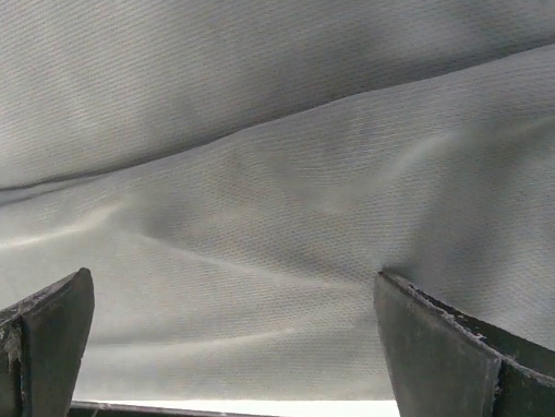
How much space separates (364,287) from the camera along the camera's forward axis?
15.5cm

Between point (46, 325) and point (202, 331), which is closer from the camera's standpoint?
point (46, 325)

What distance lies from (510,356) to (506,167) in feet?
0.190

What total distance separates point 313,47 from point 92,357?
0.566 ft

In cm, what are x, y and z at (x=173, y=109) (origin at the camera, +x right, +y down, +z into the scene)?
(-3.1, -3.0, 14.0)

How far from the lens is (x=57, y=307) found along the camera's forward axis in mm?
113

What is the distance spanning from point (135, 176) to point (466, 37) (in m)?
0.105

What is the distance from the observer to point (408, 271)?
14.9 centimetres

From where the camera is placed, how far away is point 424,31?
114 mm

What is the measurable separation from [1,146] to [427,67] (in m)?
0.143

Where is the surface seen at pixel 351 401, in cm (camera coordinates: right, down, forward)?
(2.9, 7.6, 18.6)

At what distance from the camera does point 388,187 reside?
136mm

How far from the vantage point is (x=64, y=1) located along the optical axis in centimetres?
13.1

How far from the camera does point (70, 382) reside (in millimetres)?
123

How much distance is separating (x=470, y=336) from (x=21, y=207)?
0.526 ft

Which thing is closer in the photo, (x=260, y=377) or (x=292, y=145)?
(x=292, y=145)

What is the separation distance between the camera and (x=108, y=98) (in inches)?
5.63

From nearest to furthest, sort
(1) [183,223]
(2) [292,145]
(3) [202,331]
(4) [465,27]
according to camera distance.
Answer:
(4) [465,27] < (2) [292,145] < (1) [183,223] < (3) [202,331]

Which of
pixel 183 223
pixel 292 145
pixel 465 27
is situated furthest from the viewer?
pixel 183 223

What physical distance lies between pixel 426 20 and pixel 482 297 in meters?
0.083

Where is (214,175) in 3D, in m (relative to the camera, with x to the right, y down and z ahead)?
(-0.020, -0.010, 0.148)

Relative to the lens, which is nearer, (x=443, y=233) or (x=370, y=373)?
(x=443, y=233)

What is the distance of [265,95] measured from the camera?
0.430 feet
